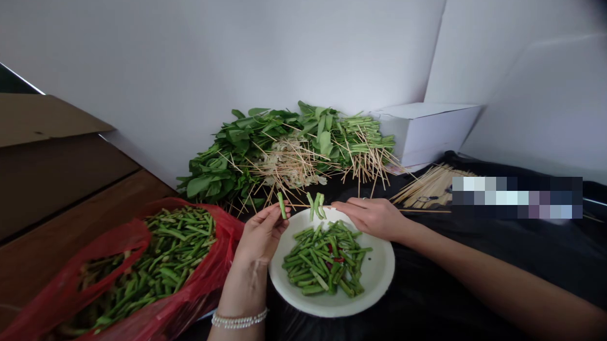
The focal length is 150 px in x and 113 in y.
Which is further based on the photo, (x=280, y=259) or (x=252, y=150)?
(x=252, y=150)

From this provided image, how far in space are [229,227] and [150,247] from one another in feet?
0.61

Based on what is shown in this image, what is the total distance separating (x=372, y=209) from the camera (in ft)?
0.75

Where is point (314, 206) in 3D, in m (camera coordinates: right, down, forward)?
(0.021, 0.089, 0.283)

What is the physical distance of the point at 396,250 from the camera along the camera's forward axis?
273mm

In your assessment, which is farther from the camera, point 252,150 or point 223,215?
point 252,150

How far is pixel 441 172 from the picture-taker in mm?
450

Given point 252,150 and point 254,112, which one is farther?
point 252,150

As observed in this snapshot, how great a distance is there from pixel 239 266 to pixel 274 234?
0.08 meters

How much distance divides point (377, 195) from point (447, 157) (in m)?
0.30

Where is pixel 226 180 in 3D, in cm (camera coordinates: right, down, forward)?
(-24.6, 4.5, 49.3)

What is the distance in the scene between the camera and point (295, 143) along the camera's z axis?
54.7 cm

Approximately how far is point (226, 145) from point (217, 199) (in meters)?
0.24

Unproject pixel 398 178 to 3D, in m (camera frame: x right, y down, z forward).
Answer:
(0.291, 0.034, 0.455)

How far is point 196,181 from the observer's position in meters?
0.45

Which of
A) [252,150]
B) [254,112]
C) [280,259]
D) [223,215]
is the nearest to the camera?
[280,259]

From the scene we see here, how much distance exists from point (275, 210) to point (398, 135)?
0.47 meters

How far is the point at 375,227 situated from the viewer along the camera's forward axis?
227mm

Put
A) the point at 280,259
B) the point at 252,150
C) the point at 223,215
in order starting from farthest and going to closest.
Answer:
the point at 252,150
the point at 223,215
the point at 280,259

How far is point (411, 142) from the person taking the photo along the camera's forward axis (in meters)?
0.45

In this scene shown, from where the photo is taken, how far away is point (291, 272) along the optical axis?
0.27 metres

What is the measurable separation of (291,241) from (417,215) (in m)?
0.28

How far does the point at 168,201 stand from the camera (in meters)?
0.41
